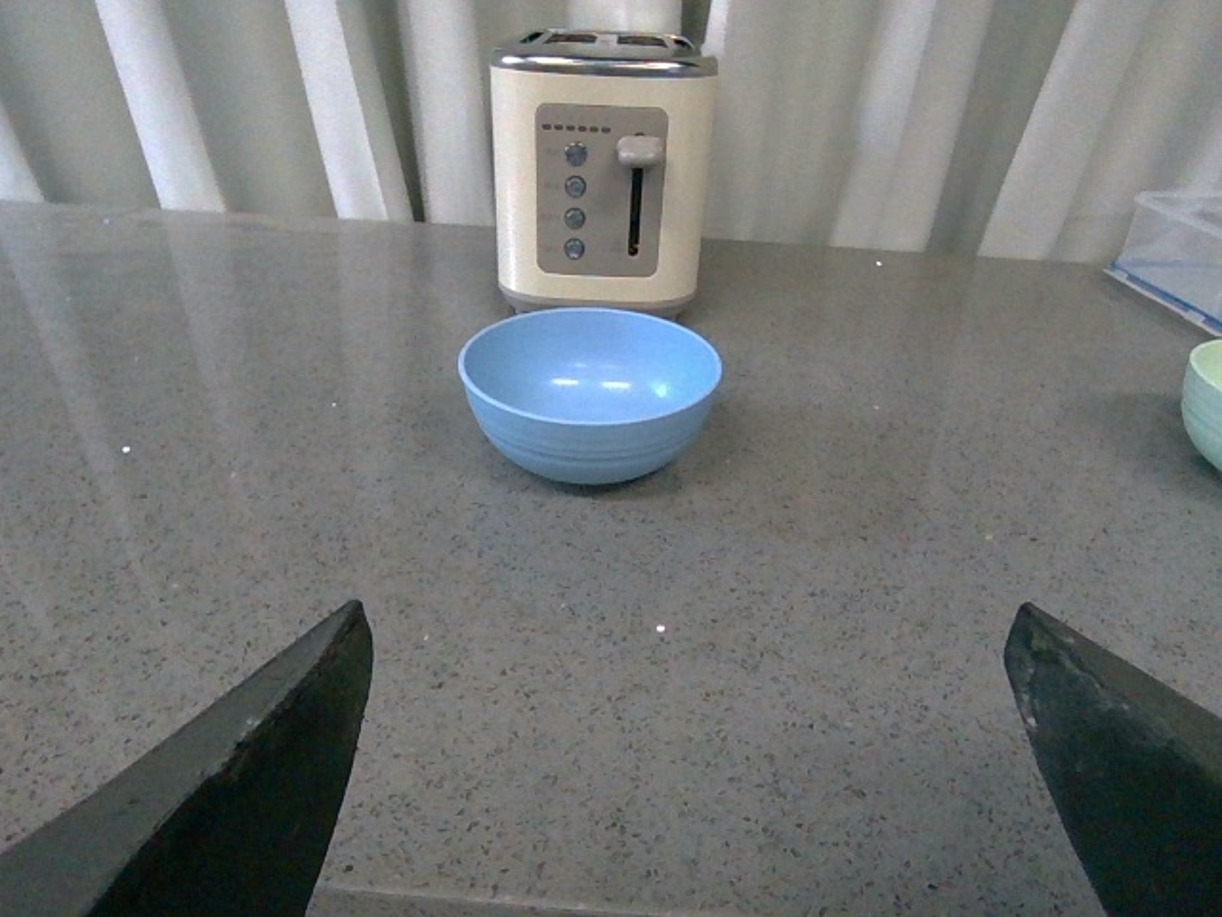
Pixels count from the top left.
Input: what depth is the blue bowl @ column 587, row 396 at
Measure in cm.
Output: approx. 45.6 centimetres
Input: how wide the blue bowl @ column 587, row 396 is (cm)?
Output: approx. 11.5 centimetres
